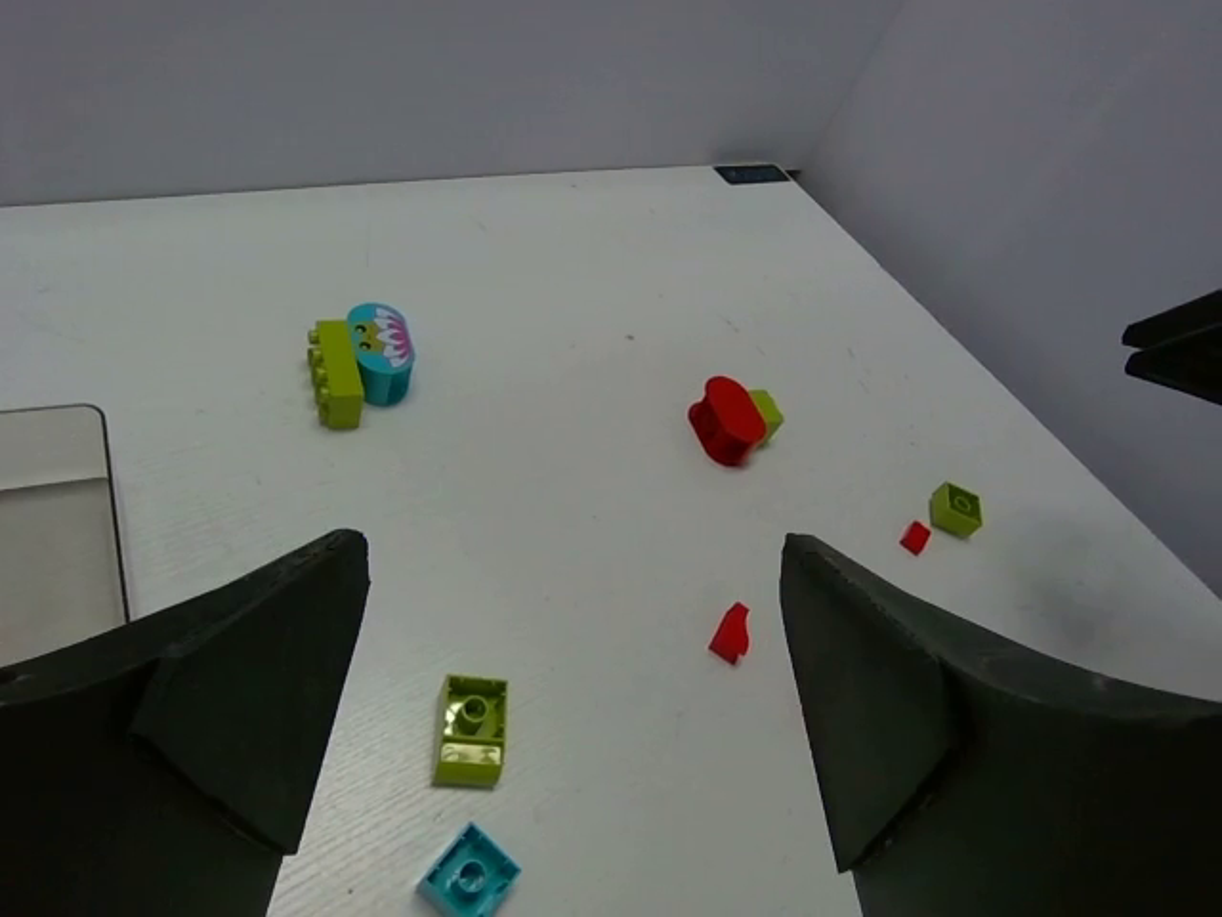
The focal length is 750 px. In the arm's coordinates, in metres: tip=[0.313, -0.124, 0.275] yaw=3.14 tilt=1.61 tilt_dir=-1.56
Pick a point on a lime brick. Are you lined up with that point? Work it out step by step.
Lime brick: pixel (472, 728)
Spot straight below the gripper: (397, 870)
Gap right in the image ≈ 0.023 m
Gap up in the image ≈ 0.061 m
Image right, in the arm's axes = (cos(yaw), sin(yaw)) = (cos(3.14), sin(3.14)) = (-1.000, 0.002)
Image up, in the arm's axes = (-sin(yaw), cos(yaw)) = (-0.002, -1.000)
Move = gap right * image right + gap up * image up = 0.023 * (-1.000, 0.002) + 0.061 * (-0.002, -1.000) = (-0.023, -0.061) m
Target = tip + move = (0.313, -0.124) + (-0.023, -0.061) = (0.290, -0.185) m
Length of the move = sqrt((-0.023)^2 + (-0.061)^2) = 0.065 m
Lined up (within 0.02 m)? 0.065 >= 0.02, so no
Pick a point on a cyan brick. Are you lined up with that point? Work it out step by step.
Cyan brick: pixel (468, 872)
Spot straight below the gripper: (397, 870)
Gap right in the image ≈ 0.030 m
Gap up in the image ≈ -0.001 m
Image right, in the arm's axes = (cos(yaw), sin(yaw)) = (cos(3.14), sin(3.14)) = (-1.000, 0.002)
Image up, in the arm's axes = (-sin(yaw), cos(yaw)) = (-0.002, -1.000)
Move = gap right * image right + gap up * image up = 0.030 * (-1.000, 0.002) + (-0.001) * (-0.002, -1.000) = (-0.030, 0.001) m
Target = tip + move = (0.313, -0.124) + (-0.030, 0.001) = (0.283, -0.123) m
Length of the move = sqrt((-0.030)^2 + 0.001^2) = 0.030 m
Lined up (within 0.02 m)? 0.030 >= 0.02, so no
